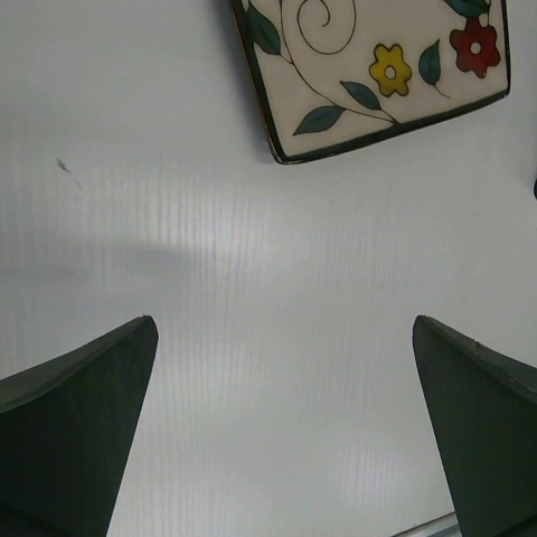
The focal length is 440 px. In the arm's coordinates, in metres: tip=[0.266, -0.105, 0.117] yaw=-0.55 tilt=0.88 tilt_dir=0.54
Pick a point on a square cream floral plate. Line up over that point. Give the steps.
Square cream floral plate: at (350, 75)
Spot straight below the gripper: (191, 282)
Error right in the image ~ 0.097 m
Error up in the image ~ 0.119 m
Image right, in the arm's axes = (cos(yaw), sin(yaw)) = (cos(-0.55), sin(-0.55)) = (0.853, -0.523)
Image up, in the arm's axes = (-sin(yaw), cos(yaw)) = (0.523, 0.853)
Move = error right * image right + error up * image up = 0.097 * (0.853, -0.523) + 0.119 * (0.523, 0.853) = (0.145, 0.051) m
Target = tip + move = (0.266, -0.105) + (0.145, 0.051) = (0.411, -0.054) m
Distance to move = sqrt(0.145**2 + 0.051**2) = 0.154 m
Lined up to begin with (within 0.02 m)? 0.154 >= 0.02, so no
